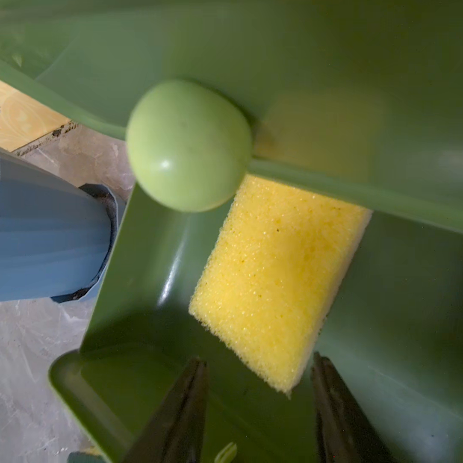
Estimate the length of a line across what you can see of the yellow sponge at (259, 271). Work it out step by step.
Real span ≈ 6.5 cm
Edges: (212, 251), (331, 303)
Span in the image = √((331 − 212)² + (303 − 251)²) = 130 px
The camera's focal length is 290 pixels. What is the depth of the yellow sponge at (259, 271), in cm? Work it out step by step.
Depth = focal length × real span ÷ span in the image = 290 × 6.5 ÷ 130 = 14.5 cm
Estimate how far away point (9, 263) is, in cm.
23.2
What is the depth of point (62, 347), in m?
0.325
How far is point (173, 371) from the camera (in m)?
0.184
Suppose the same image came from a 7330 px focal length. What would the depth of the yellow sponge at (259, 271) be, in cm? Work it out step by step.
Depth = focal length × real span ÷ span in the image = 7330 × 6.5 ÷ 130 = 366.5 cm
